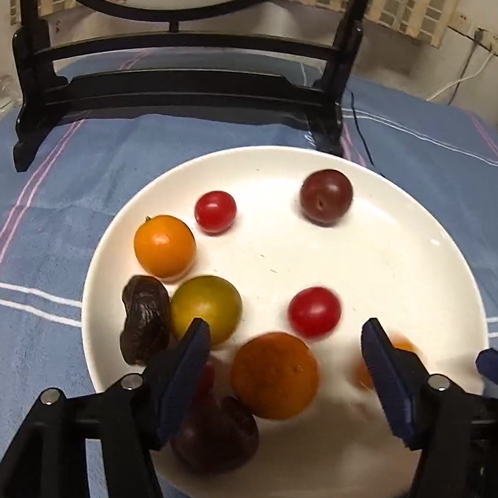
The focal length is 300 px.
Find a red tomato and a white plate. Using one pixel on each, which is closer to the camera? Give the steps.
Red tomato: at (215, 208), depth: about 19.1 cm
White plate: at (335, 460), depth: about 12.9 cm
Depths: 12.9 < 19.1
Closer to the camera: white plate
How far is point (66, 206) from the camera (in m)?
0.195
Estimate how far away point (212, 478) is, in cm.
10.1
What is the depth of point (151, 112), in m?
0.285
